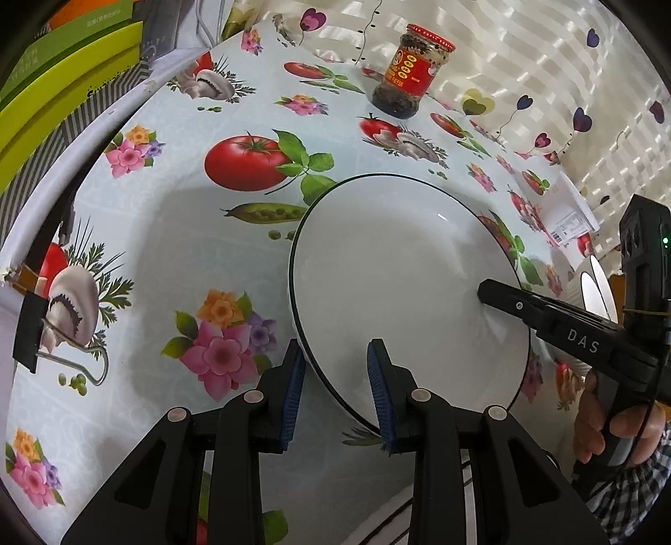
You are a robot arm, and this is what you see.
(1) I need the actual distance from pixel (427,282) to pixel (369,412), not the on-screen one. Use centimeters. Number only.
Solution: 9.5
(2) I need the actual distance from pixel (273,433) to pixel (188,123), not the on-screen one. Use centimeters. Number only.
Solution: 24.5
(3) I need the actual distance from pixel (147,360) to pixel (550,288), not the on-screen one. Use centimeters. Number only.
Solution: 39.6
